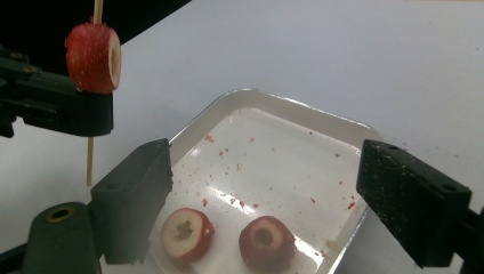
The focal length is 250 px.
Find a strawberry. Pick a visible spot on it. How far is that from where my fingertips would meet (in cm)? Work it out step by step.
Where the fingertips would meet: pixel (261, 151), depth ≈ 11.2 cm
Strawberry: pixel (93, 45), depth ≈ 10.3 cm
Forward = object depth - fingertip depth = 10.3 - 11.2 = -0.9 cm
Right of the fingertips ≈ -7.1 cm
Down from the fingertips ≈ -4.5 cm
Straight-line distance = √(forward² + right² + down²) = √((-0.9)² + (-7.1)² + (-4.5)²) = 8.5 cm
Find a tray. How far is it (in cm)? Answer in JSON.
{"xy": [266, 151], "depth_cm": 19.5}
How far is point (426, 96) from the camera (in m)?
0.20
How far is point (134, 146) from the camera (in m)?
0.25
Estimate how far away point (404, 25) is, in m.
0.27
